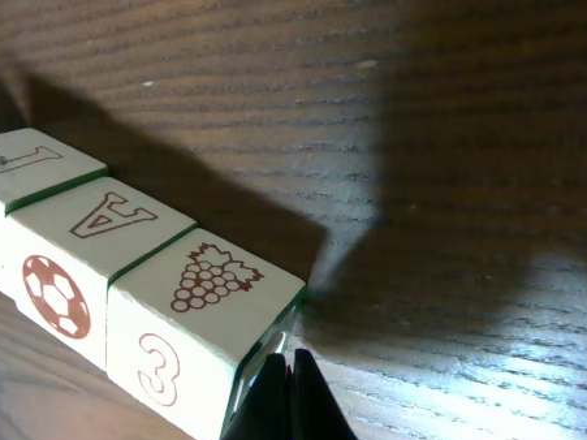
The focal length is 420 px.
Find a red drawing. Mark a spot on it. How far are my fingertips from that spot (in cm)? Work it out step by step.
Where the fingertips would meet: at (280, 387), depth ≈ 9.5 cm
Red drawing: at (57, 300), depth ≈ 9.1 cm
Forward = object depth - fingertip depth = 9.1 - 9.5 = -0.4 cm
Right of the fingertips ≈ -4.8 cm
Down from the fingertips ≈ -2.0 cm
Straight-line distance = √(forward² + right² + down²) = √((-0.4)² + (-4.8)² + (-2.0)²) = 5.2 cm
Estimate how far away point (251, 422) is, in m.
0.063
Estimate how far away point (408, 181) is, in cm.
7.6
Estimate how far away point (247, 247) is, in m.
0.100
